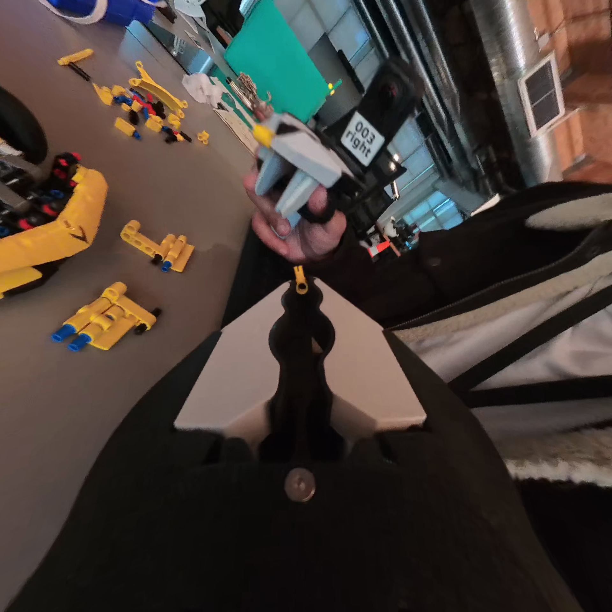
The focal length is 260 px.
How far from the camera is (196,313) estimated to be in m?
0.201

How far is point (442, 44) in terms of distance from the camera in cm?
406.2

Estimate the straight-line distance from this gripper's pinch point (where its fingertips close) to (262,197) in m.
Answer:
0.127

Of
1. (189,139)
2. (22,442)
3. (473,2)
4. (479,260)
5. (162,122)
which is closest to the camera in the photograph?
(22,442)

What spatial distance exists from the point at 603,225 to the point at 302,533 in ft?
1.074

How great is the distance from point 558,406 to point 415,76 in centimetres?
29.3

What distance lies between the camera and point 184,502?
0.047 metres

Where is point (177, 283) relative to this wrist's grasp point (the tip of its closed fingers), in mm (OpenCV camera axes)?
(-102, -3, 52)

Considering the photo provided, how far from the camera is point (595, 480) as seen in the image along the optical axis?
0.444 feet

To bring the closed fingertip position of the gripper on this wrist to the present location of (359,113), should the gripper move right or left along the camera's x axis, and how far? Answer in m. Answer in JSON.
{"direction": "right", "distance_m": 0.051}

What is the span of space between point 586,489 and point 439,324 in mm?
161

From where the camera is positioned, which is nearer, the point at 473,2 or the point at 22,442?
the point at 22,442

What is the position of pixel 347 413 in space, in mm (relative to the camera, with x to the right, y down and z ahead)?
(11, 29, 68)

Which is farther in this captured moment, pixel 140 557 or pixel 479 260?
pixel 479 260

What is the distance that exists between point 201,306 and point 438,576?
0.673 feet

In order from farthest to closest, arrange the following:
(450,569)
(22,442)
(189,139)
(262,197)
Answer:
(189,139)
(262,197)
(22,442)
(450,569)

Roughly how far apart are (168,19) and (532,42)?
3721mm

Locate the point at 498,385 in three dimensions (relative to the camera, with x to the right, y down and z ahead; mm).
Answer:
(180, 75, 241)

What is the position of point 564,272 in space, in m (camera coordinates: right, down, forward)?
(0.226, -0.030, 0.225)

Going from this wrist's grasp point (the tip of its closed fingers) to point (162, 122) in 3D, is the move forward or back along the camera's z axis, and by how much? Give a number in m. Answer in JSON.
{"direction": "forward", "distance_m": 0.167}

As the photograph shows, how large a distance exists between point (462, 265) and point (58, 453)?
0.352m

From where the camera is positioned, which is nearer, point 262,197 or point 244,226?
point 262,197

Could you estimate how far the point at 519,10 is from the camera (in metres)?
2.402

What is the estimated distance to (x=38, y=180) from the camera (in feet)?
0.428

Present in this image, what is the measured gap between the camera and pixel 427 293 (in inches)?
11.90

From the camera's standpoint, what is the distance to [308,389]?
22.4 centimetres

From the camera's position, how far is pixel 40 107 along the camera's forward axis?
19.7cm
